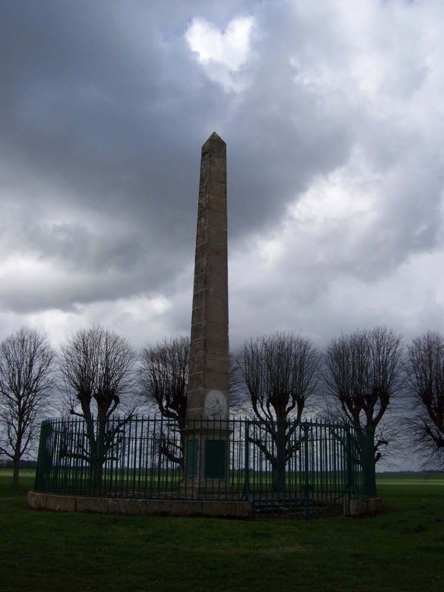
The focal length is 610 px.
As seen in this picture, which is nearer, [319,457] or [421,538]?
[421,538]

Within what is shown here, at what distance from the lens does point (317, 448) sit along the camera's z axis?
14.5m

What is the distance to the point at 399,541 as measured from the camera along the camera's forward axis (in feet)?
36.2

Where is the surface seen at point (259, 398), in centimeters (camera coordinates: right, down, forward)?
(190, 523, 3084)

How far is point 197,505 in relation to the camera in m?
13.0

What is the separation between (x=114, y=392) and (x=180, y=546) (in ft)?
71.9

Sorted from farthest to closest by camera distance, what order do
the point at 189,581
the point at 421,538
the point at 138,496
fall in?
the point at 138,496 > the point at 421,538 > the point at 189,581

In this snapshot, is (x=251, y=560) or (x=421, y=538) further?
(x=421, y=538)

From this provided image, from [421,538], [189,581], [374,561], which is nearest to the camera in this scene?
[189,581]

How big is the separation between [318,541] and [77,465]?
6628 millimetres

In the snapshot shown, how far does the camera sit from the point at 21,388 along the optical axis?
116 feet

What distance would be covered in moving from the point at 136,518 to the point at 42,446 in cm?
520

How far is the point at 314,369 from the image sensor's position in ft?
105

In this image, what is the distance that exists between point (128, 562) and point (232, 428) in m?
6.22

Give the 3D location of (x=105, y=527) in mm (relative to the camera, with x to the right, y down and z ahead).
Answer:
(-2194, 4364, 11414)

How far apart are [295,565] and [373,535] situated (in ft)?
10.9

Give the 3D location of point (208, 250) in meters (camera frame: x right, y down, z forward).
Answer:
(-0.37, -1.28, 17.28)

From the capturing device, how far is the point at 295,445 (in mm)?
14344

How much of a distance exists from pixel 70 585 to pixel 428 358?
1072 inches

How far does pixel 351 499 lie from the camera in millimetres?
14703

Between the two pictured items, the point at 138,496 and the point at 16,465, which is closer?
the point at 138,496

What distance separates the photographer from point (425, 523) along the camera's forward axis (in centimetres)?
1290

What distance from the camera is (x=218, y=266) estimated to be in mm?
17391
